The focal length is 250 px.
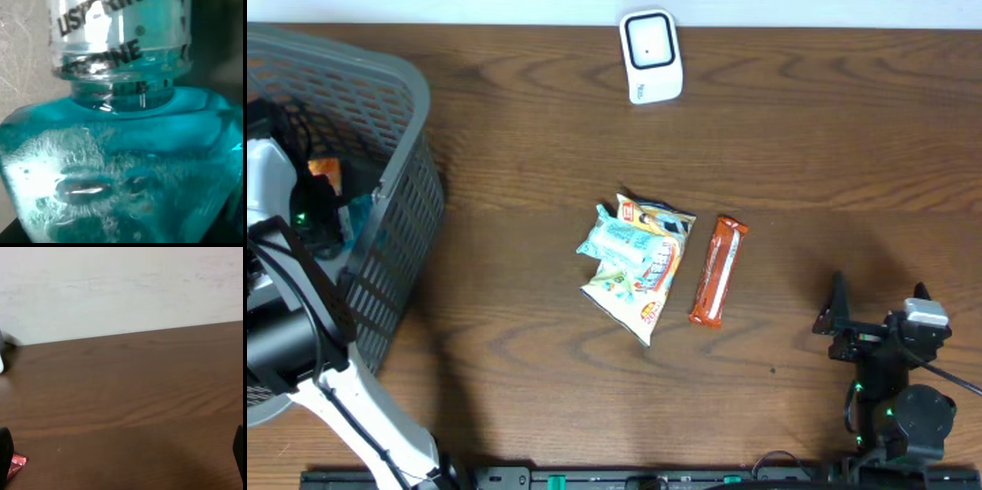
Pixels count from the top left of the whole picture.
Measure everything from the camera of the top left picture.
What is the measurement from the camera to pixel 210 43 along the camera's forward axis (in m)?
0.088

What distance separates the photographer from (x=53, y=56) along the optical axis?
8.6 centimetres

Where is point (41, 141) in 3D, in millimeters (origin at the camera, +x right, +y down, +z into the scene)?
(-20, 5, 62)

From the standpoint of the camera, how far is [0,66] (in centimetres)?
8.8

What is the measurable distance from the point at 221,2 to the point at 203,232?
0.239ft

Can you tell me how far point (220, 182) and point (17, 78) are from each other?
2.96 inches

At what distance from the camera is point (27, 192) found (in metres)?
0.060

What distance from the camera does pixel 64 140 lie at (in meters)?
0.062

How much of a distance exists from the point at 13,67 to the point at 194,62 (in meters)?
0.065

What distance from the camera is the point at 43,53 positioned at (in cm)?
8.7

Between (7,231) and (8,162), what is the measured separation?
0.063ft

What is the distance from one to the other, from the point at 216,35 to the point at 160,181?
2.27 inches

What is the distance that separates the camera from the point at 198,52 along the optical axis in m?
0.089

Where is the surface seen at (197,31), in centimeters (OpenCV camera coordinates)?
(2.6, -3.1, 8.7)

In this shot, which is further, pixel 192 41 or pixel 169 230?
pixel 192 41

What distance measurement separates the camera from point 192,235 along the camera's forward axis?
0.203 feet

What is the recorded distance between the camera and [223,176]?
64mm

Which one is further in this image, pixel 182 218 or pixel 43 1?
pixel 43 1

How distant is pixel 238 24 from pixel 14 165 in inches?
3.35

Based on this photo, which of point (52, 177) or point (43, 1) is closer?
point (52, 177)

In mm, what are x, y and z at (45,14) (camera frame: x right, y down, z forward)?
(-26, -37, 84)
